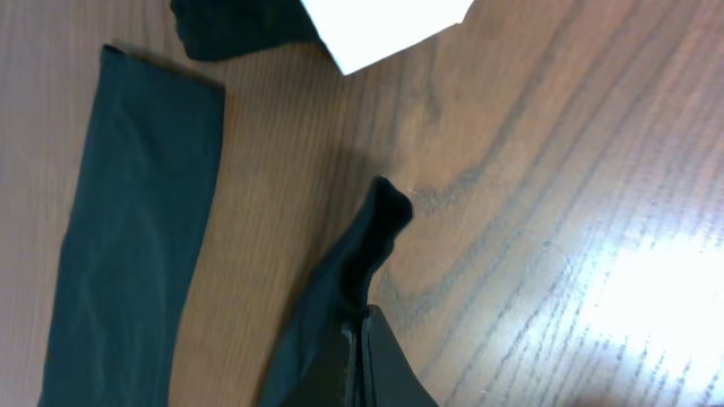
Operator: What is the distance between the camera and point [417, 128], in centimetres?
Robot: 21.9 centimetres
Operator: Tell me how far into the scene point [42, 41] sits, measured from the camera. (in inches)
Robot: 12.0 inches
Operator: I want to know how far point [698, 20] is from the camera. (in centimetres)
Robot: 17.2 centimetres
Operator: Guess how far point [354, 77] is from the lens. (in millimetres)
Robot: 227 millimetres
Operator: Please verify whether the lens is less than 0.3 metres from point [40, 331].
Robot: no
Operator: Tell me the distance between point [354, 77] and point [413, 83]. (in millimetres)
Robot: 37 millimetres
